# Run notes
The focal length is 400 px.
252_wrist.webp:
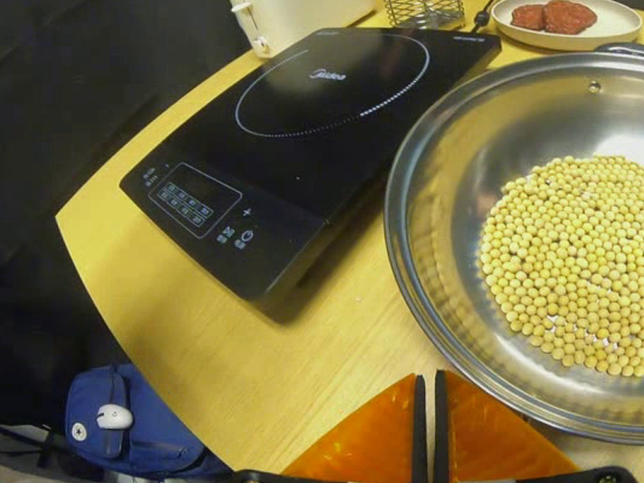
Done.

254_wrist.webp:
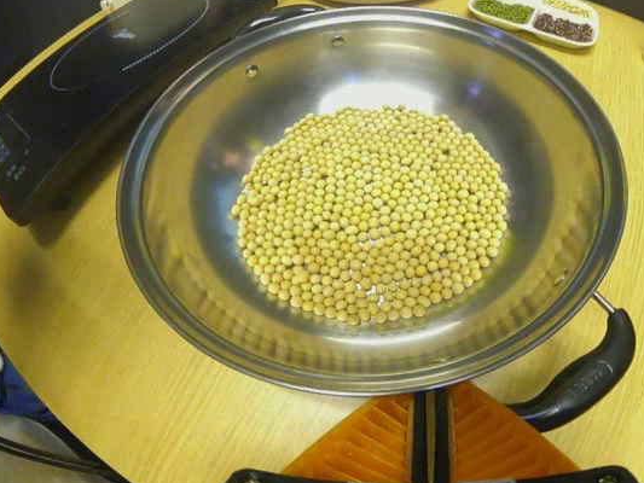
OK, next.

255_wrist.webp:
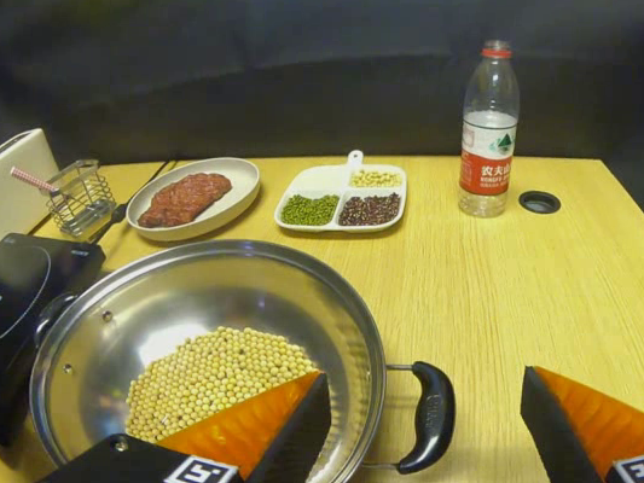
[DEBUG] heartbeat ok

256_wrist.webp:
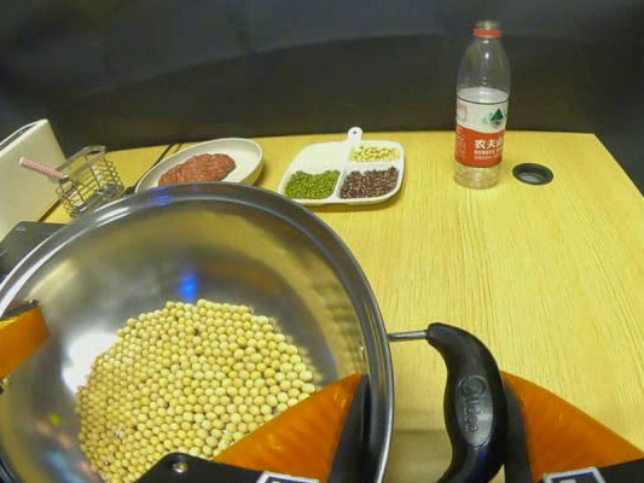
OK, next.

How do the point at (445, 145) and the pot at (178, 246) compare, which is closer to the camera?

the pot at (178, 246)

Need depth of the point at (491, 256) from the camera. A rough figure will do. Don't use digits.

three hundred fifty-three millimetres

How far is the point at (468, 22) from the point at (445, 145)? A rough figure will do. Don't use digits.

two hundred nineteen millimetres

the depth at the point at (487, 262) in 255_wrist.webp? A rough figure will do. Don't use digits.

three hundred sixty-five millimetres

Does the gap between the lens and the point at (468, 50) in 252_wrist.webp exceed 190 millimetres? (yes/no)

yes

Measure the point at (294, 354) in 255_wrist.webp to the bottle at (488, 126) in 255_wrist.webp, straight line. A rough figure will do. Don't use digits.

three hundred fourteen millimetres

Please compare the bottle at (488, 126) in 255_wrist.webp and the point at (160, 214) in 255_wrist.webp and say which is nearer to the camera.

the bottle at (488, 126) in 255_wrist.webp

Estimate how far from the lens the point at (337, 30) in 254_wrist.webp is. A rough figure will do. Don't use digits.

two hundred nineteen millimetres

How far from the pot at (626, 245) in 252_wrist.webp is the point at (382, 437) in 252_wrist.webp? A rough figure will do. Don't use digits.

one hundred eighty-seven millimetres

